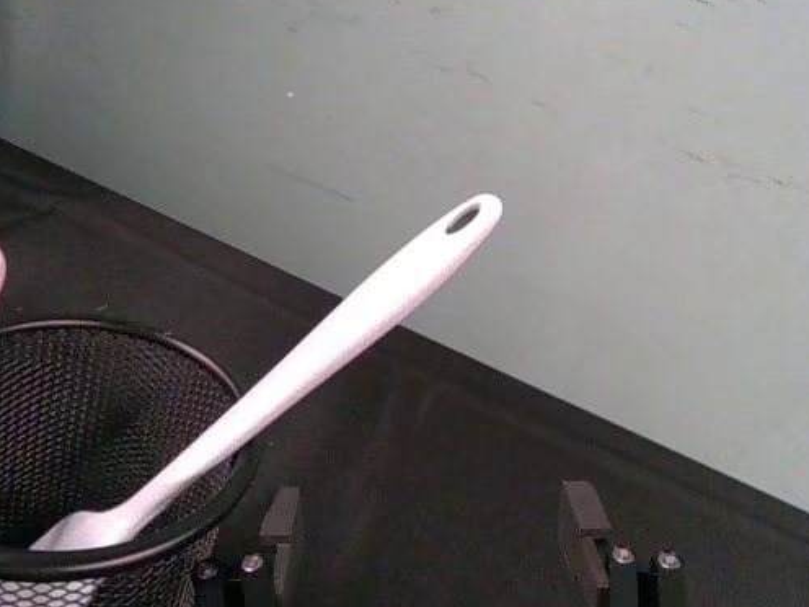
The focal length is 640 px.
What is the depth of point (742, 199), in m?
0.640
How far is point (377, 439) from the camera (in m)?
0.345
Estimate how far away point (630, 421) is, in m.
0.764
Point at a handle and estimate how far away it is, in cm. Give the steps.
Location: (415, 271)
Opposite edges: (131, 524), (496, 199)
Size in pixels = √((496 - 131)² + (524 - 199)²) = 489 px
Physical size ≈ 12.8 cm
Distance = focal length × physical size / size in pixels = 640 × 12.8 / 489 = 16.8 cm
